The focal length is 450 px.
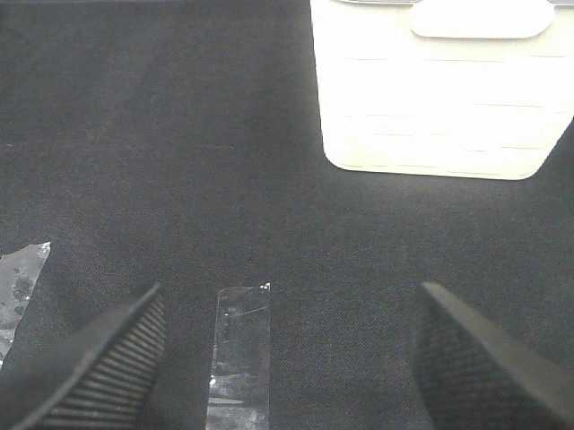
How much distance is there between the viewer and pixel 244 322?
383 mm

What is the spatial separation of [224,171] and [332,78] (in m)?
0.17

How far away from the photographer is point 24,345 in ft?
1.24

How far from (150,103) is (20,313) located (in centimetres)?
28.6

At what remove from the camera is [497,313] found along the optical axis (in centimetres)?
37.8

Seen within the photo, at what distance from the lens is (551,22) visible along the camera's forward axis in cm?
32.4

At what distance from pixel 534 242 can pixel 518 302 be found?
68 mm

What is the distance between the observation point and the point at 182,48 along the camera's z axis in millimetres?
638

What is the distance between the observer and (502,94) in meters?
0.38

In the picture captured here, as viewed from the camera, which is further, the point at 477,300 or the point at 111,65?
the point at 111,65

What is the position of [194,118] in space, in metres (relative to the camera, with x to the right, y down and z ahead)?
(-0.113, -0.098, 0.546)

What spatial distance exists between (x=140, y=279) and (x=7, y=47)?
47.5 centimetres

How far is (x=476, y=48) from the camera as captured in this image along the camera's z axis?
34.8 cm

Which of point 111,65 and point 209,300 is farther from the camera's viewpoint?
point 111,65

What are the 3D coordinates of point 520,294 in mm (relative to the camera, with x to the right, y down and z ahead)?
(200, 81, 387)

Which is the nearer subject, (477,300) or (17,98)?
(477,300)

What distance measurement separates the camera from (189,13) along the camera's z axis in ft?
2.28

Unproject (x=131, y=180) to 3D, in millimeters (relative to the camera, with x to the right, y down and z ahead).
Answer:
(-169, -21, 488)

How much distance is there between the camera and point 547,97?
37.5cm

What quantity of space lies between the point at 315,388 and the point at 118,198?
0.28m

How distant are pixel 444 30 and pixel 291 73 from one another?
28.5 cm
